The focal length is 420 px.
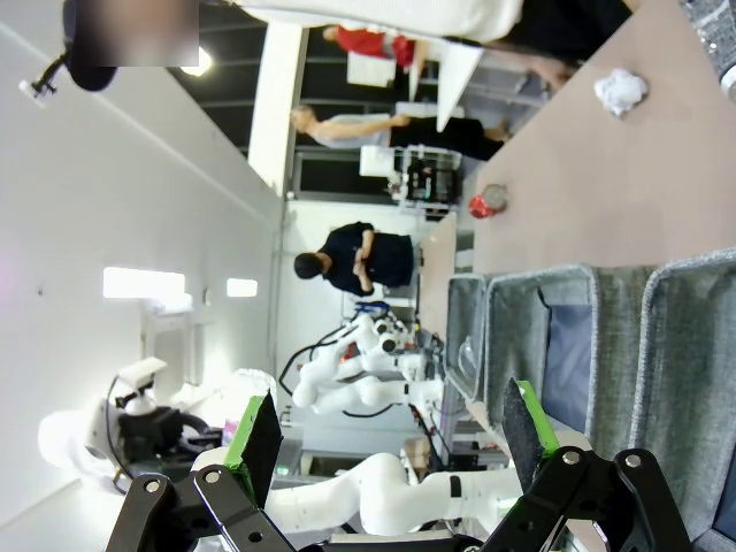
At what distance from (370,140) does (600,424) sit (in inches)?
126.38

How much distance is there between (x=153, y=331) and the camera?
2.663 metres

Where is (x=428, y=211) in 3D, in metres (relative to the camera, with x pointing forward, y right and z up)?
(6.073, 0.918, 1.112)

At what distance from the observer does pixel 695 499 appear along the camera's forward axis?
214mm

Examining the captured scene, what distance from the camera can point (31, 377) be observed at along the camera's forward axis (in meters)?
1.429

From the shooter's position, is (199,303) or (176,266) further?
(199,303)

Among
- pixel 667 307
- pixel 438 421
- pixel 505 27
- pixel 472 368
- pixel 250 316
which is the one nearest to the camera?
pixel 667 307

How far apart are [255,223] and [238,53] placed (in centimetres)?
279.9

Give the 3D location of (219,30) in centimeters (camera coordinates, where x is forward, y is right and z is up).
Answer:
(540.4, -226.9, 396.9)

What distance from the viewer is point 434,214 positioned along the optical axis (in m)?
6.019

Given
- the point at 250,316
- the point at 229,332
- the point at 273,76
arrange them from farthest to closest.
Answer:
1. the point at 273,76
2. the point at 250,316
3. the point at 229,332

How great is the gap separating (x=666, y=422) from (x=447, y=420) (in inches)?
67.68

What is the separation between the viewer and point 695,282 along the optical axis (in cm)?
22.3

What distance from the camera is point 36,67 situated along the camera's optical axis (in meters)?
1.282

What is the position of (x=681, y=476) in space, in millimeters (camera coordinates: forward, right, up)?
(225, 234, -141)

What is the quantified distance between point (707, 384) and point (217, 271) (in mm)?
4068

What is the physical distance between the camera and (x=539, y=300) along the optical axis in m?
0.577

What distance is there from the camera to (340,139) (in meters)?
3.137

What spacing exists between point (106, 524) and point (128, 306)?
53.48 inches

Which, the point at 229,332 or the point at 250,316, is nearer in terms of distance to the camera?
the point at 229,332

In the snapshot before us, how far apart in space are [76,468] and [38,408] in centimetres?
155.4

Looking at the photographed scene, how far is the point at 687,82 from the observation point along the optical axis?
0.260 m
